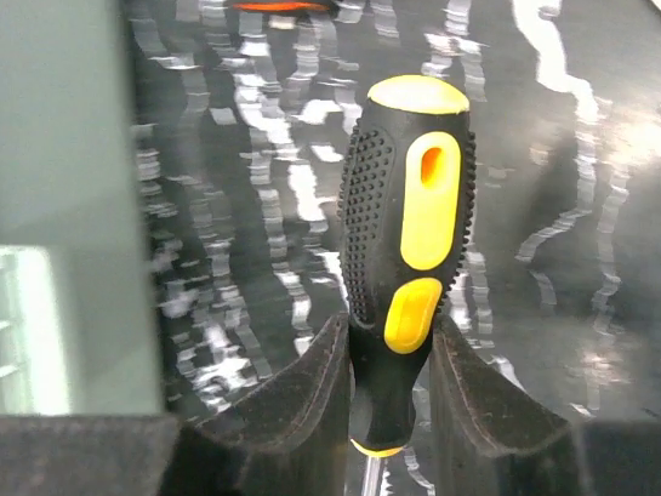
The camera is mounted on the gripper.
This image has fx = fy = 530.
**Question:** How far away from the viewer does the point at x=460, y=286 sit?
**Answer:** 0.228 m.

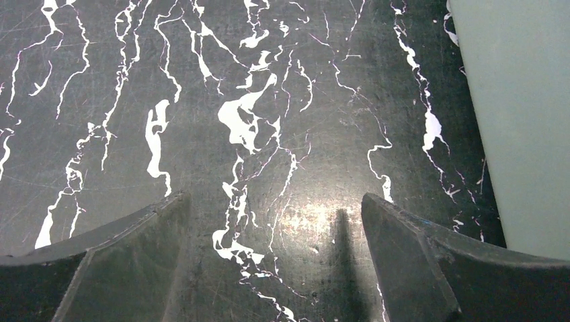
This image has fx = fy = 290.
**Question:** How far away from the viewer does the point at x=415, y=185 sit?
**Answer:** 0.177 m.

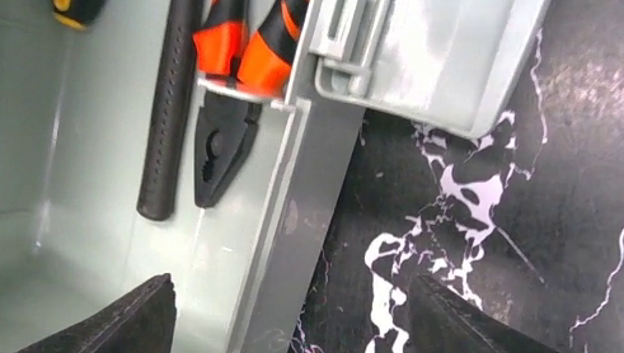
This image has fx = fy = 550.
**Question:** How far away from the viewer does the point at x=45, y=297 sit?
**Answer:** 0.310 m.

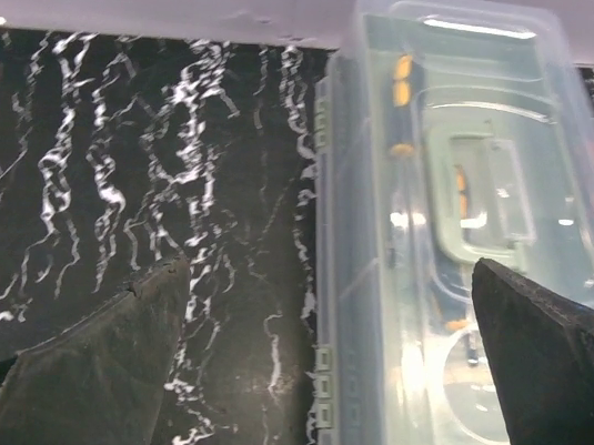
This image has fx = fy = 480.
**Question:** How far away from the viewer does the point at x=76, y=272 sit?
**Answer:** 0.487 m.

